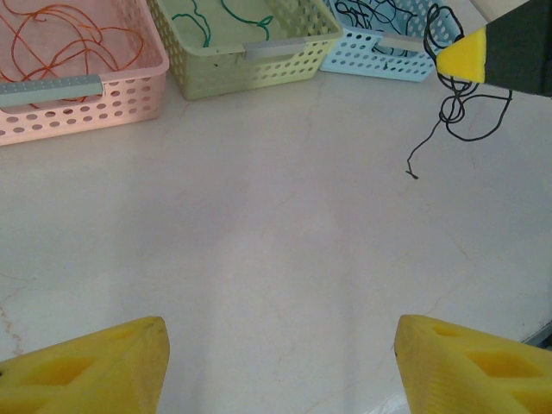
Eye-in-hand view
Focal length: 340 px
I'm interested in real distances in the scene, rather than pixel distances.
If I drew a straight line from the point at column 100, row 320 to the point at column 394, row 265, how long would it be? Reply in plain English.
It's about 30.9 cm.
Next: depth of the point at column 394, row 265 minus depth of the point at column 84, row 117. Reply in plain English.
About 6.3 cm further away.
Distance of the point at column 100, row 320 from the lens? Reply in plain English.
About 28.7 cm from the camera.
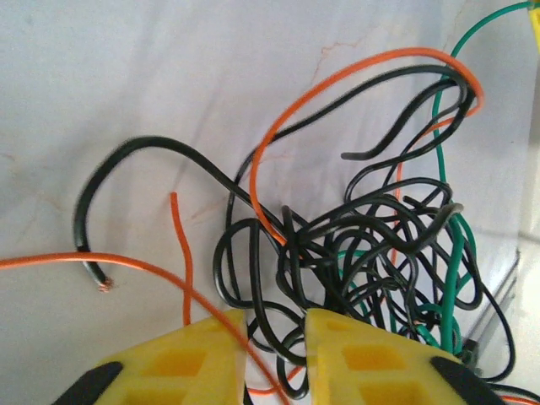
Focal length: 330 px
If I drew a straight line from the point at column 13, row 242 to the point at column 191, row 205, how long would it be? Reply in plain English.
It's about 4.2 cm.
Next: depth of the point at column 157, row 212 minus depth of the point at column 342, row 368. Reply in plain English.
About 2.7 cm further away.
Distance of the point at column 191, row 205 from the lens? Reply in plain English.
About 9.7 cm from the camera.
